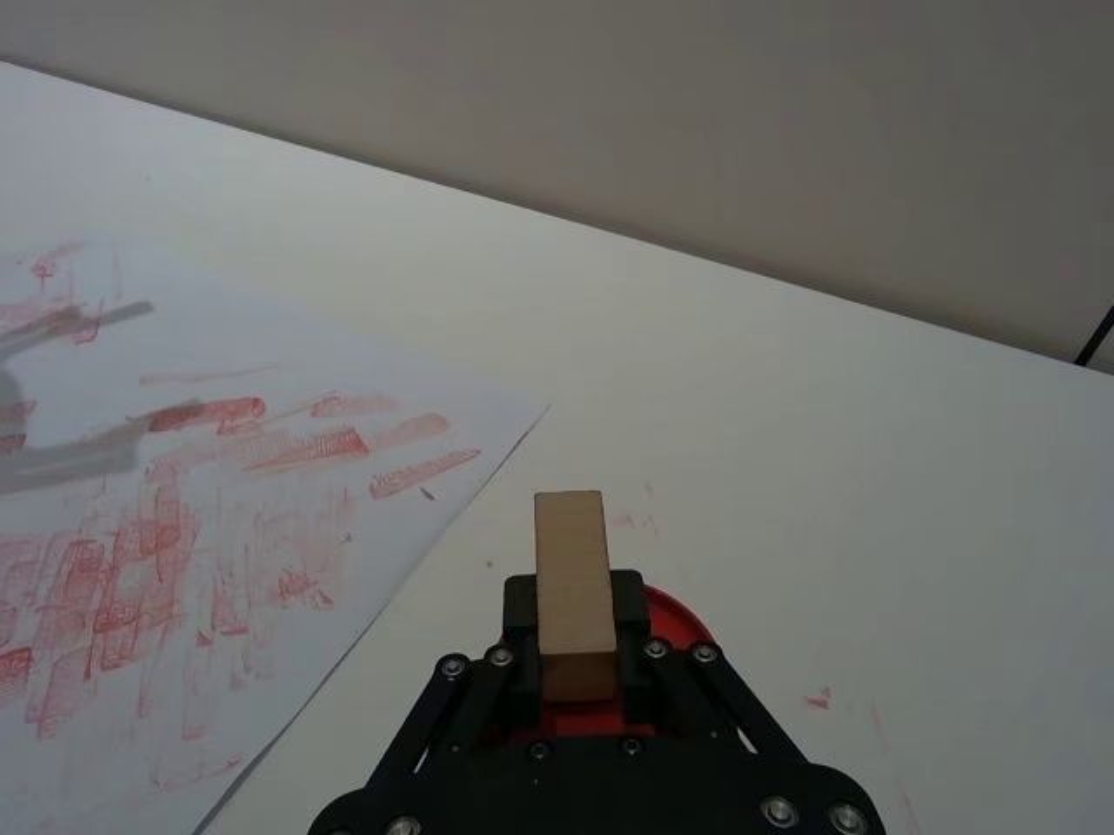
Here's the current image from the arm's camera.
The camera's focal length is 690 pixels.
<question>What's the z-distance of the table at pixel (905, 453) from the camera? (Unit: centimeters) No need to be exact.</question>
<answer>approximately 27cm</answer>
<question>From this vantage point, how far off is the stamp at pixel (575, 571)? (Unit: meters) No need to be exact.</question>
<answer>approximately 0.16m</answer>
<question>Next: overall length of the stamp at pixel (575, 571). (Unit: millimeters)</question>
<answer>approximately 50mm</answer>
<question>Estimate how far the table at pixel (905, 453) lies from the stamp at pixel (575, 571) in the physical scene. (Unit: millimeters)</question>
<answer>approximately 176mm</answer>
